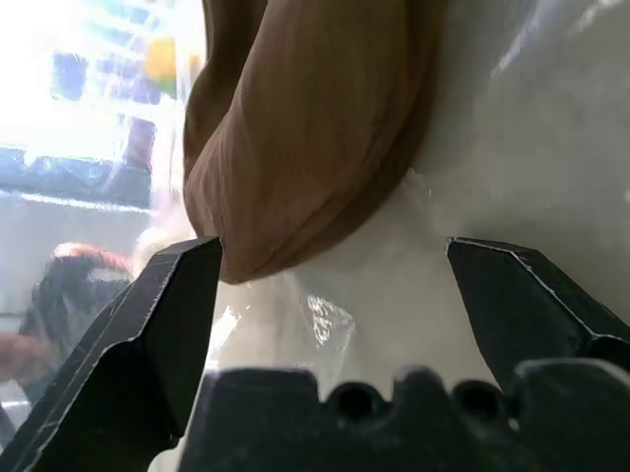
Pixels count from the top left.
Input: Can you tell how far the surface at 540,240 is from the camera? (Unit: metres) Answer in a sentence.
Output: It's about 0.091 meters away.
Input: Can you tell how far the surface at 569,45 is from the camera? (Unit: metres) Answer in a sentence.
Output: It's about 0.080 meters away.
Input: Can you tell how far the surface at 368,55 is from the camera? (Unit: metres) Answer in a sentence.
Output: It's about 0.091 meters away.
Input: Can you tell how far the surface at 623,88 is from the camera? (Unit: metres) Answer in a sentence.
Output: It's about 0.074 meters away.
Input: Can you tell how far the surface at 547,323 is from the camera? (Unit: metres) Answer in a sentence.
Output: It's about 0.068 meters away.
Input: Can you tell how far the surface at 460,201 is from the camera? (Unit: metres) Answer in a sentence.
Output: It's about 0.105 meters away.
Input: The surface at 318,293 — depth? (Unit: metres) Tell me briefly.
Output: Estimated at 0.159 meters.
Input: Estimate how far the surface at 540,240 lies from the surface at 460,201 in the physical scene. (Unit: metres) Tell me briefly.
Output: ~0.022 meters
